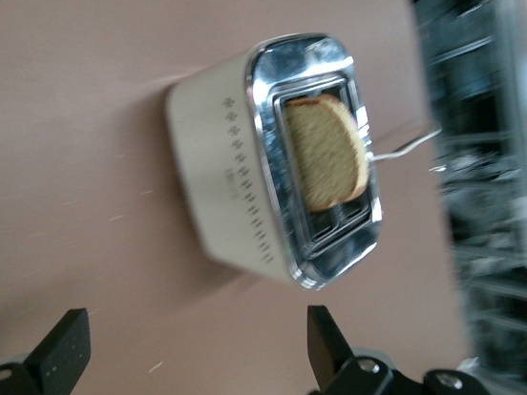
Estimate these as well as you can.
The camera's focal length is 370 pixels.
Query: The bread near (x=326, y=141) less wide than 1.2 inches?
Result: No.
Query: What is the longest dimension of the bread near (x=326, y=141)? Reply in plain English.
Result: The actual length of the bread near (x=326, y=141) is close to 3.8 inches.
